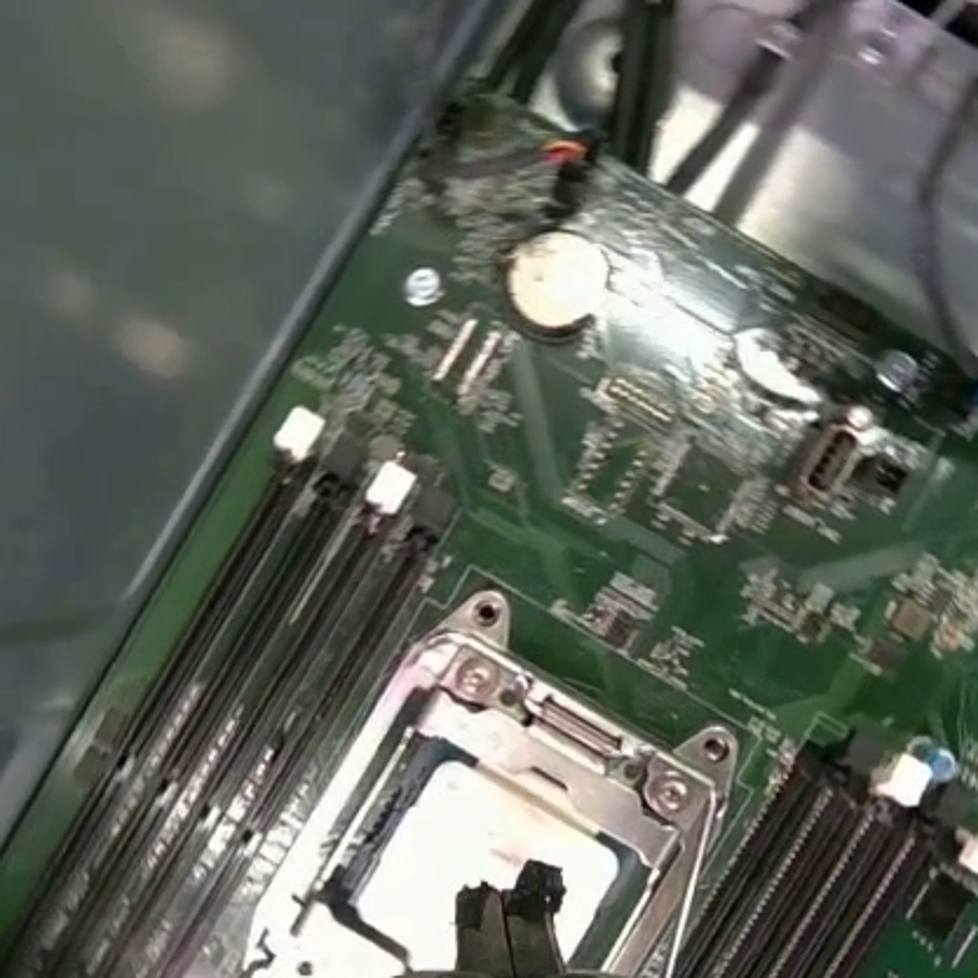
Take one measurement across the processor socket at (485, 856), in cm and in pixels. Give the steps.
Actual size ~ 7.7 cm
Endpoints: (339, 772), (656, 954)
Apparent size = sqrt((656 - 339)**2 + (954 - 772)**2) = 366 px
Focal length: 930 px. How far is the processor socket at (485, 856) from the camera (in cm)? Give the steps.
Depth = focal length * actual size / apparent size = 930 * 7.7 / 366 = 19.6 cm
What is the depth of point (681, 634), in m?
0.20
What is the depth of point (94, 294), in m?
0.11
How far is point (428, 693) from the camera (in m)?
0.19
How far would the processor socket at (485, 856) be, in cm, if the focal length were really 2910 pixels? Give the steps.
Depth = focal length * actual size / apparent size = 2910 * 7.7 / 366 = 61.2 cm
